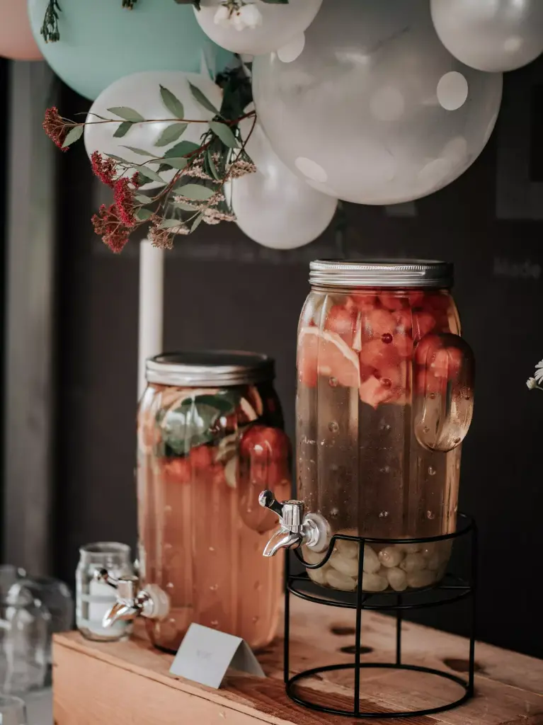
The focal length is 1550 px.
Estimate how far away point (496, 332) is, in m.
1.594
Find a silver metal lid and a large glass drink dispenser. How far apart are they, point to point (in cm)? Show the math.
Silver metal lid: at (381, 272), depth ≈ 130.8 cm
Large glass drink dispenser: at (377, 423), depth ≈ 131.1 cm
Offset in the image plane ≈ 12.8 cm
Depth offset = 131.1 - 130.8 = 0.3 cm
Distance = sqrt(offset in the image plane^2 + depth offset^2) = sqrt(12.8^2 + 0.3^2) = 12.8 cm
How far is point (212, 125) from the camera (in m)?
1.355
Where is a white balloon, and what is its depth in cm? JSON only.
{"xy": [148, 108], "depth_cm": 138.5}
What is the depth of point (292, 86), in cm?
127.5
